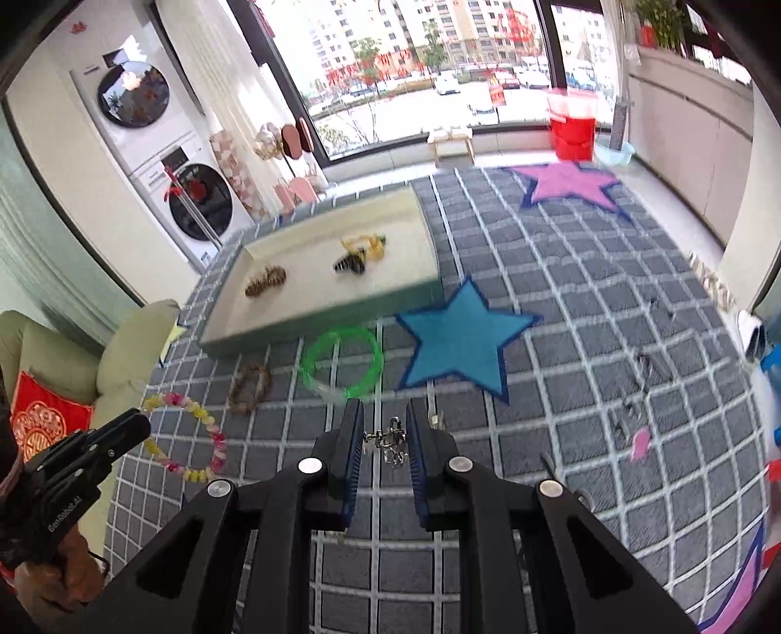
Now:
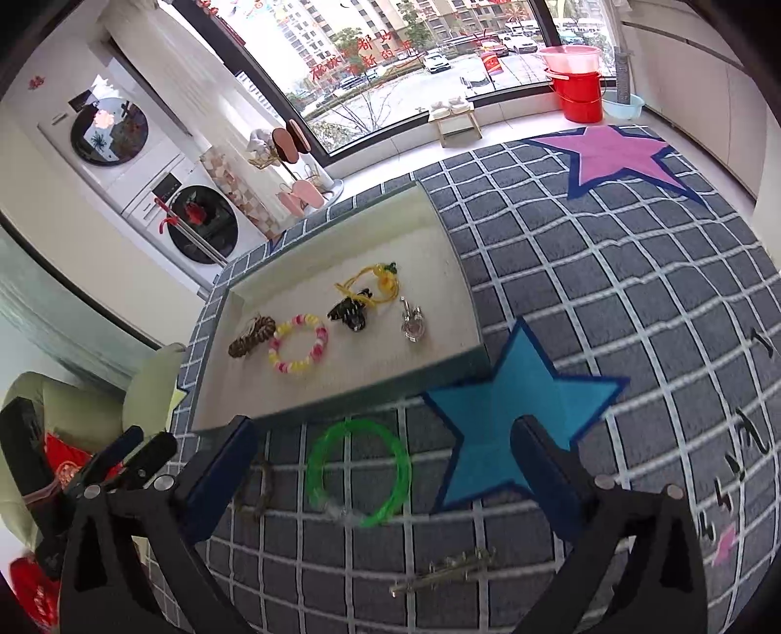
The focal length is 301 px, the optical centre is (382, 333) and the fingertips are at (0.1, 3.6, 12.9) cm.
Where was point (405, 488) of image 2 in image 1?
[378, 372]
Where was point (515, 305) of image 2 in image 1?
[466, 265]
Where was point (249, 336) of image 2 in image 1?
[263, 280]
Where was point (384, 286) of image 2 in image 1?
[374, 249]
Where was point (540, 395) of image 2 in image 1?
[477, 319]
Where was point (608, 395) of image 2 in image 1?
[526, 323]
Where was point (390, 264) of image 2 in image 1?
[381, 236]
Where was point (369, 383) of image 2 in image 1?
[357, 300]
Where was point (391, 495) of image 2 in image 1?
[367, 374]
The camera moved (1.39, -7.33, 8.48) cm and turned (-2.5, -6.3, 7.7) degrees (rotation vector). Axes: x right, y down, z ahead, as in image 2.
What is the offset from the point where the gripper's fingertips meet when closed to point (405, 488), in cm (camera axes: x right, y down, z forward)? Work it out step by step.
In image 1: (378, 372)
Lens distortion: too large to triangulate
Depth ≈ 16.1 cm
Right of the camera ≈ 1.4 cm
Down from the camera ≈ 9.2 cm
Offset = (right, down, depth) - fingertips = (1.4, 9.2, 16.1) - (0.1, 3.6, 12.9) = (1.3, 5.6, 3.2) cm
Between the fingers? no
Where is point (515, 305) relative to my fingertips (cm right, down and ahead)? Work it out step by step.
In image 1: (466, 265)
Lens distortion: small
Without the rotation = (466, 265) rotated by (2.5, 6.3, -7.7) degrees = (493, 235)
Shift in y = 235 - 305 = -70 px
Pixels from centre = 235 - 333 = -98 px
Depth = (focal length · move down - pixels from centre · move ahead) / shift = (301 · (-7.33) - (-98) · 8.48) / (-70) = (-2206.33 - (-831.04)) / (-70) = -1375.29 / (-70) = 19.6 cm
Right of the camera ≈ 9.4 cm
Down from the camera ≈ -2.0 cm
Offset = (right, down, depth) - fingertips = (9.4, -2.0, 19.6) - (0.1, 3.6, 12.9) = (9.3, -5.6, 6.7) cm
Between the fingers? no
